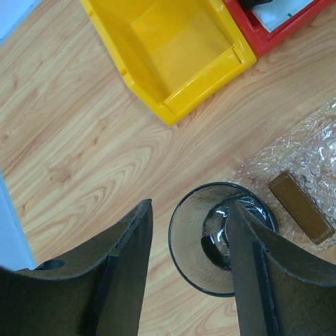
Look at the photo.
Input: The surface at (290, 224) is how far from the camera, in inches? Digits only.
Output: 11.7
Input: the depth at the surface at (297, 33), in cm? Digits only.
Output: 31.8
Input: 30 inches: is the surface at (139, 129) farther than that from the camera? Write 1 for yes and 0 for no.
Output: 0
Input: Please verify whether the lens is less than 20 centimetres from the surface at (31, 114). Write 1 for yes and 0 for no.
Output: 0
